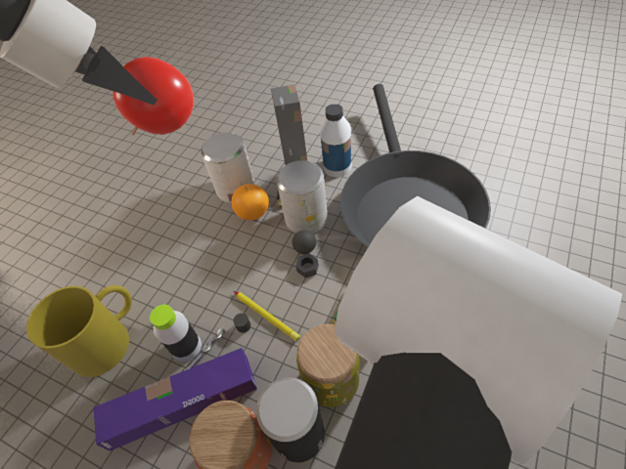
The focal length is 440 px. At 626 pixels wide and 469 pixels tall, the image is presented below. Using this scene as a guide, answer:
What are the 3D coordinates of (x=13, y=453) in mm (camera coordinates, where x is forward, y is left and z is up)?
(583, 394, -289)

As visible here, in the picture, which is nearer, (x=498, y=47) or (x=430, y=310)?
(x=430, y=310)

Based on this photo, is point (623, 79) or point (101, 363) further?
point (623, 79)

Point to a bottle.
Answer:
(335,142)

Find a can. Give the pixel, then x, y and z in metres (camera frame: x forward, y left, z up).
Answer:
(291,419), at (0.462, 0.022, -0.193)

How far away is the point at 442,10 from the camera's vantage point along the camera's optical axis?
1163mm

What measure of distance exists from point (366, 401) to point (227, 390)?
15.65 inches

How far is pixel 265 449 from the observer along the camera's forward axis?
0.518 meters

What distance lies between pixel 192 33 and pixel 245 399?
100.5cm

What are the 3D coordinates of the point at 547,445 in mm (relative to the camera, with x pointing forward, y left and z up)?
(536, -283, -254)

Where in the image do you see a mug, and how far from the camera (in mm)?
(70, 319), 652 mm

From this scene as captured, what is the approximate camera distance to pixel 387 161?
2.624 ft

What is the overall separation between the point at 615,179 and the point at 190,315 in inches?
29.71

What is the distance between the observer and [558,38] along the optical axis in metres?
1.041

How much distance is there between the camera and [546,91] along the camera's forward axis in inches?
36.63

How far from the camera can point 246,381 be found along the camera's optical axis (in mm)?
575

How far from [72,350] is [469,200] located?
636mm

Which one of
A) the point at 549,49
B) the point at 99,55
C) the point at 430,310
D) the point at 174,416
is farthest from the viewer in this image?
the point at 549,49

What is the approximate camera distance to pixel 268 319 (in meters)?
0.660

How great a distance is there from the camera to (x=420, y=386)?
0.655 feet
